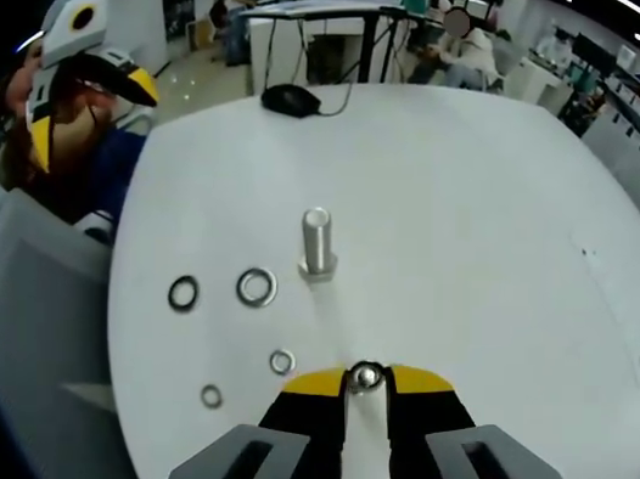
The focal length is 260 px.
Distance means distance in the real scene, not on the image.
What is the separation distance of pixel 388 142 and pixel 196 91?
9.668 ft

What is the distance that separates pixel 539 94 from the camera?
174.1 cm

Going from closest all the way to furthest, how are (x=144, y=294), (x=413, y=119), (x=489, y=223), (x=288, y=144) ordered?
1. (x=144, y=294)
2. (x=489, y=223)
3. (x=288, y=144)
4. (x=413, y=119)

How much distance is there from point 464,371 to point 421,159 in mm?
259

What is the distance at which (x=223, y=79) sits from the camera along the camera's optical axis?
247.4 centimetres

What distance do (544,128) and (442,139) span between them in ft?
1.471

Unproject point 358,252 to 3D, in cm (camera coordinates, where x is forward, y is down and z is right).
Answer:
(22.9, 1.1, 3.4)

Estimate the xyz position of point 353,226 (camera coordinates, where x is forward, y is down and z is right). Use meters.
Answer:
(0.245, -0.012, 0.032)

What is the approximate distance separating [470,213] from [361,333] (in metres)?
0.187

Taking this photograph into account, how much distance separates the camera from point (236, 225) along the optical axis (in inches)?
9.84

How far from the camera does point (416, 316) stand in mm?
192

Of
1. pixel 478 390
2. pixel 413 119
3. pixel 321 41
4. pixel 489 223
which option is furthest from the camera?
pixel 321 41

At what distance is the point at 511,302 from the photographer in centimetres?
19.3

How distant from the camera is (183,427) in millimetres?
141

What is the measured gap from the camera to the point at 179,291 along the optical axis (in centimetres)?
20.9

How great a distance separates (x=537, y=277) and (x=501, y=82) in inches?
85.03

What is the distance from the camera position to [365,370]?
119mm

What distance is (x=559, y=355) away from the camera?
15.4 cm

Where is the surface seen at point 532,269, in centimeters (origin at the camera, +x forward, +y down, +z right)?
(21.2, 3.1, 23.2)

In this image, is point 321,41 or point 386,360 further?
point 321,41

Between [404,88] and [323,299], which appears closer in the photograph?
[323,299]

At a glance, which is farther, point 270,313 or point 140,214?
point 140,214

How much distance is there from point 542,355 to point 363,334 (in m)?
0.182
